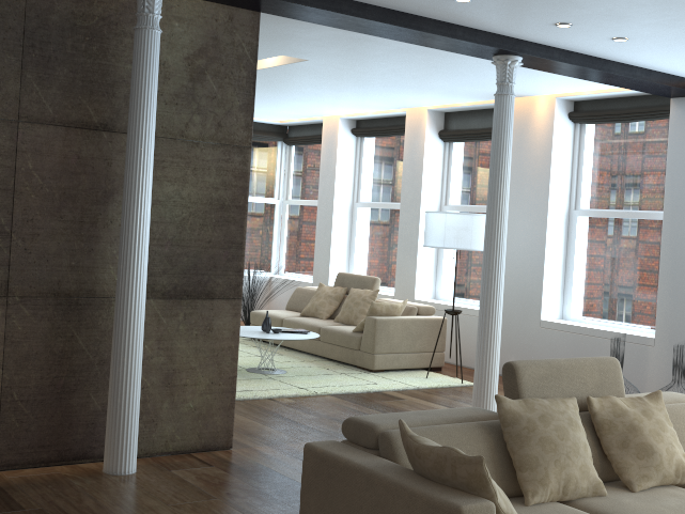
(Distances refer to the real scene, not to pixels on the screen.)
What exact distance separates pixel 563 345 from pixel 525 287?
2.57ft

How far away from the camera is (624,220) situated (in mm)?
9544

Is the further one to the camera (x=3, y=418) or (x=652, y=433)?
(x=3, y=418)

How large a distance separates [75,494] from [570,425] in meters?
2.63

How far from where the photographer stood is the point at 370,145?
13052 mm

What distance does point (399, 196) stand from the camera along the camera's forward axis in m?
12.5

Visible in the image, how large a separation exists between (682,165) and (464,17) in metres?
3.26

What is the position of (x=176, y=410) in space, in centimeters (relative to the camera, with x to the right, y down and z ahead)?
(-106, 98, 606)

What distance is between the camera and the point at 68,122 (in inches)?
217

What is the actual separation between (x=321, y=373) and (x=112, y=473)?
13.8ft

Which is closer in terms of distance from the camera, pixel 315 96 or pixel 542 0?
pixel 542 0

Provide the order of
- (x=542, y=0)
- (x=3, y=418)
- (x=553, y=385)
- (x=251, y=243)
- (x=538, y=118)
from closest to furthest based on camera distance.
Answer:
(x=553, y=385) < (x=3, y=418) < (x=542, y=0) < (x=538, y=118) < (x=251, y=243)

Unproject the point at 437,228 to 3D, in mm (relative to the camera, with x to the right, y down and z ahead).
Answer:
(947, -289, 9456)

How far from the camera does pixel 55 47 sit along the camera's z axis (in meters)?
5.43

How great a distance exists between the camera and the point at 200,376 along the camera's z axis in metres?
6.14

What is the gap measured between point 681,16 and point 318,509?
397cm

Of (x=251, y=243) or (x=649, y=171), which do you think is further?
(x=251, y=243)

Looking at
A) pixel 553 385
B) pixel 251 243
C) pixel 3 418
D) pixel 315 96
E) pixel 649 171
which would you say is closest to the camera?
pixel 553 385

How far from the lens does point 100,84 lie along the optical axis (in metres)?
5.61

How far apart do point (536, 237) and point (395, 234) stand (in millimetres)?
2793

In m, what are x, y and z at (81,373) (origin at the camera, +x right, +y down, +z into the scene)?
(-1.56, 0.70, 5.67)

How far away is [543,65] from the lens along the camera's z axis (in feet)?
24.6

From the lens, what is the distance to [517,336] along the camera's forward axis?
10.2 m
